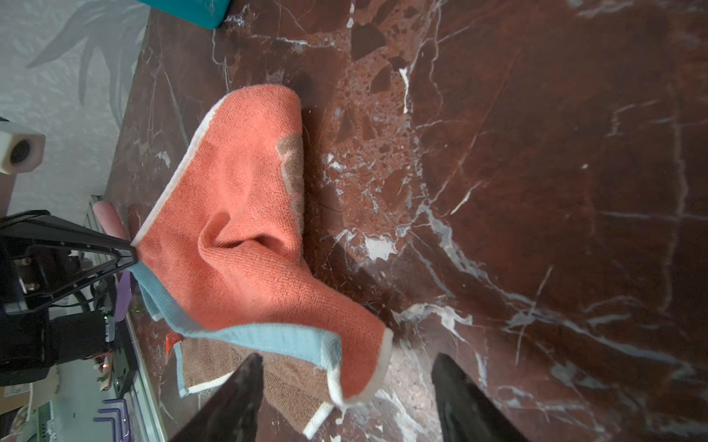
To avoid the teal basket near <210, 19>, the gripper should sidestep right.
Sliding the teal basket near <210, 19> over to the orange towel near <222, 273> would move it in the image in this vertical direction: down.
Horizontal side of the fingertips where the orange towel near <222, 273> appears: left
